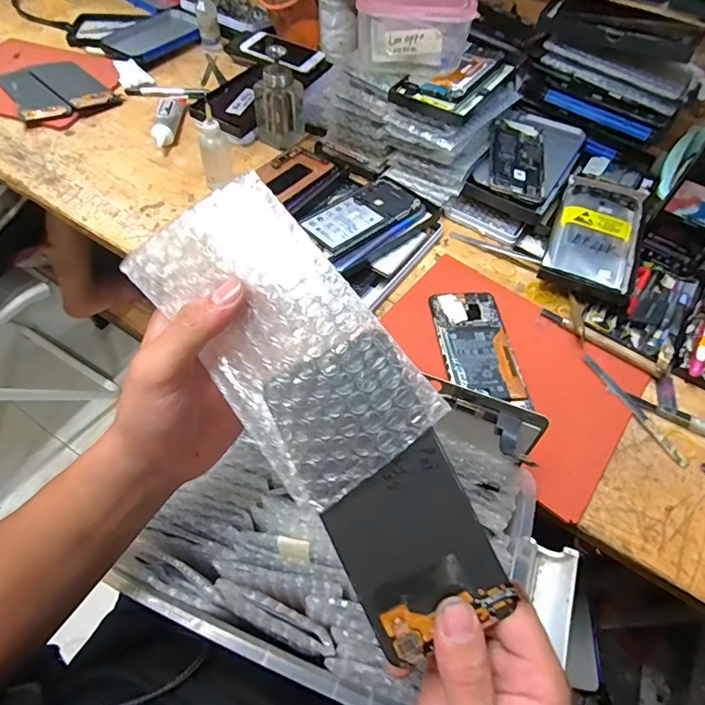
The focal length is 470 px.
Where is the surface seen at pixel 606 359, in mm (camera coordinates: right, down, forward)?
(258, 7, 481)

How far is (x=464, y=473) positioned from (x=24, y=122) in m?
0.744

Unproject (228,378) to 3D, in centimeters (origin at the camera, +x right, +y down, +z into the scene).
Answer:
(-6.6, 1.4, 24.6)

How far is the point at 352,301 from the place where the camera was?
0.790 feet

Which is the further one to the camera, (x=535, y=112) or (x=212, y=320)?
(x=535, y=112)

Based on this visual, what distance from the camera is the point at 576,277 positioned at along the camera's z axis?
1.667 feet

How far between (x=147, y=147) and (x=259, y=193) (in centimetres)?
48.1

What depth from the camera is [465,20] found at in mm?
472

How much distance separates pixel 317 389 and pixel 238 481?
172mm

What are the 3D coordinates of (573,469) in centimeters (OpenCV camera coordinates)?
(19.8, 10.5, 42.5)

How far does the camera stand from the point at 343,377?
233 millimetres

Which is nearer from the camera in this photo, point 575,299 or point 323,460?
point 323,460

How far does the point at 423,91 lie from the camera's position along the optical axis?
51.9 centimetres

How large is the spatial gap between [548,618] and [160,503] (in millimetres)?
286

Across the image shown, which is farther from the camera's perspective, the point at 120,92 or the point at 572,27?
the point at 120,92

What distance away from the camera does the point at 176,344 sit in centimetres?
22.9

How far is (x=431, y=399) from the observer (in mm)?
236

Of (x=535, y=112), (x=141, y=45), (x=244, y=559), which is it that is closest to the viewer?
(x=244, y=559)

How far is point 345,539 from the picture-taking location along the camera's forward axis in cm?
23.4

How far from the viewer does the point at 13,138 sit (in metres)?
0.635

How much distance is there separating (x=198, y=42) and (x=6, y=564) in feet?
2.722

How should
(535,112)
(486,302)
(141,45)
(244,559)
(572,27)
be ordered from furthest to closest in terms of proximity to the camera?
1. (141,45)
2. (535,112)
3. (572,27)
4. (486,302)
5. (244,559)

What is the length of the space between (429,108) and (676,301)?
1.161 feet
